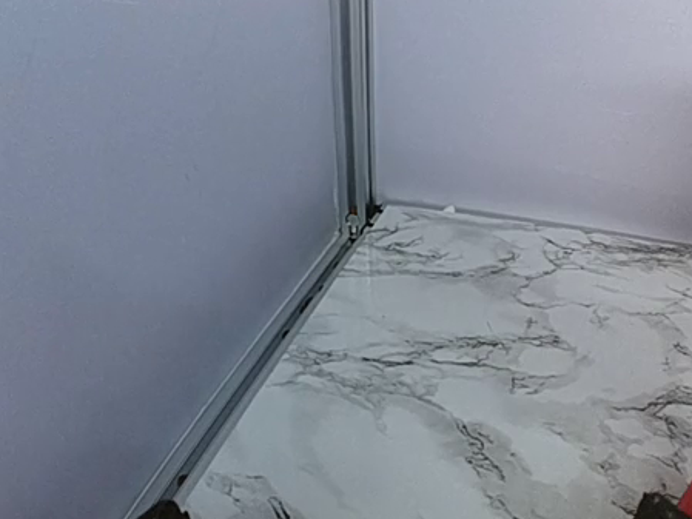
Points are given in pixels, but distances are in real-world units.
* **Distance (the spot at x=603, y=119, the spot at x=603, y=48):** 6.3 centimetres
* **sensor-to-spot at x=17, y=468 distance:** 19.2 centimetres
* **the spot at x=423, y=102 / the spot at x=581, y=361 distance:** 27.6 centimetres
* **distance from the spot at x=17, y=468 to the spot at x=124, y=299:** 10.4 centimetres
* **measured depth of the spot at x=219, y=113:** 31.3 centimetres
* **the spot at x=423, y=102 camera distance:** 45.9 centimetres
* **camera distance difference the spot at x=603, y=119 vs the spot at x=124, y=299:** 14.1 centimetres
